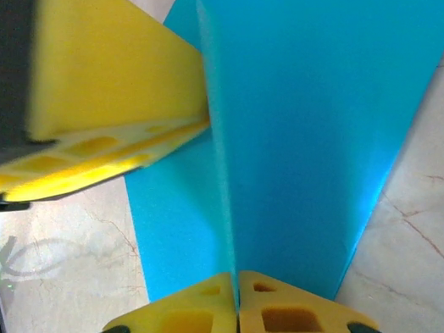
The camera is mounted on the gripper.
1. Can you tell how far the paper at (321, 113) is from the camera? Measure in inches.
approximately 3.5 in
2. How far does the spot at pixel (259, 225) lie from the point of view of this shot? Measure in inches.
approximately 3.9 in
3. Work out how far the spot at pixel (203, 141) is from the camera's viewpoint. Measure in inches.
approximately 4.5 in
